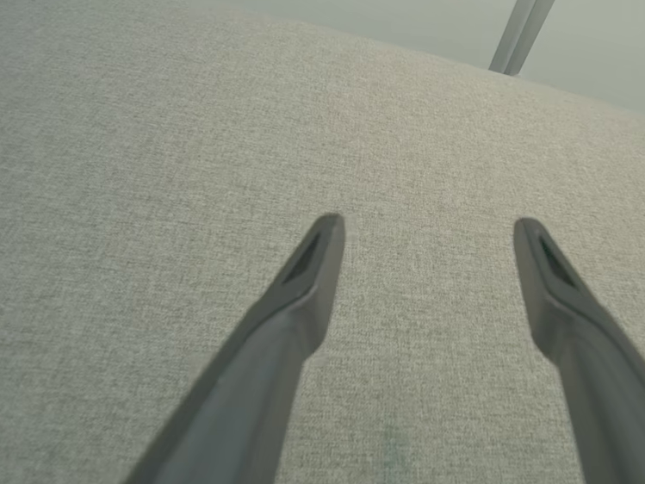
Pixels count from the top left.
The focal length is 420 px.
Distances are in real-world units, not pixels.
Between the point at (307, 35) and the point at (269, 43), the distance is 47 mm.
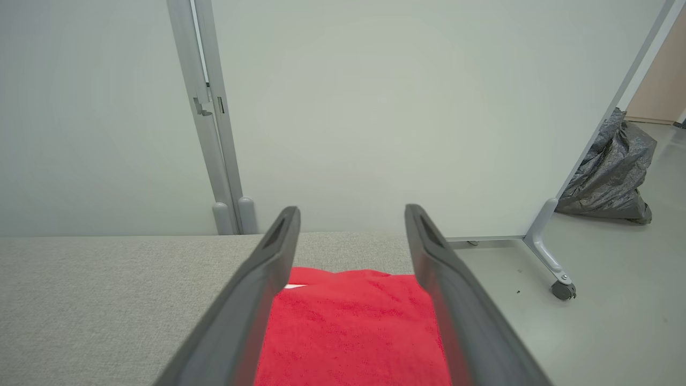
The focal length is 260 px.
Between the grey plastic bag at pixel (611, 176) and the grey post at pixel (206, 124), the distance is 1478 mm.
